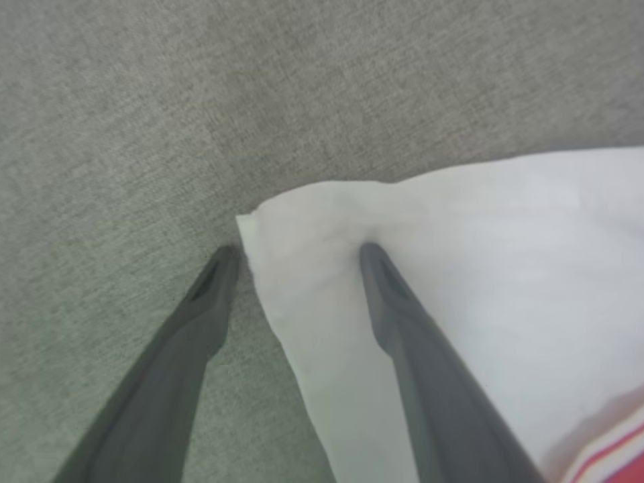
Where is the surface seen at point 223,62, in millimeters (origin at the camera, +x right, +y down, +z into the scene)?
(-23, -41, 73)

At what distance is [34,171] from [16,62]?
2.6 centimetres

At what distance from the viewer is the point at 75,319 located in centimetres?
8.2

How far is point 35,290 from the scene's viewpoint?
0.081 m

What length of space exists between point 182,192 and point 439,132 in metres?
0.064

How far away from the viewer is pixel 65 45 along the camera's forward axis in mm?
72

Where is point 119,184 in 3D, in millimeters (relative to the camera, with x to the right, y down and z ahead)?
(-49, -14, 77)

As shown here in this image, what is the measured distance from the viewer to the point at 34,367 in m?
0.084

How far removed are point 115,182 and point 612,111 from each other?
12.2cm

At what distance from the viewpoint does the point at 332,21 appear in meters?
0.073

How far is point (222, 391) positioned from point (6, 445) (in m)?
0.066

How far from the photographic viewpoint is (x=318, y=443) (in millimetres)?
95

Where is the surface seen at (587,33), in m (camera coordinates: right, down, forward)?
(0.063, -0.050, 0.075)

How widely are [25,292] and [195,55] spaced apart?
74 millimetres

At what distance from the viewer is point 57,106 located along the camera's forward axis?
0.243 feet

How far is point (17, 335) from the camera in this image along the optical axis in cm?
8.3

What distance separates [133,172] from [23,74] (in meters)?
0.036

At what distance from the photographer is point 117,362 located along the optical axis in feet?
0.279
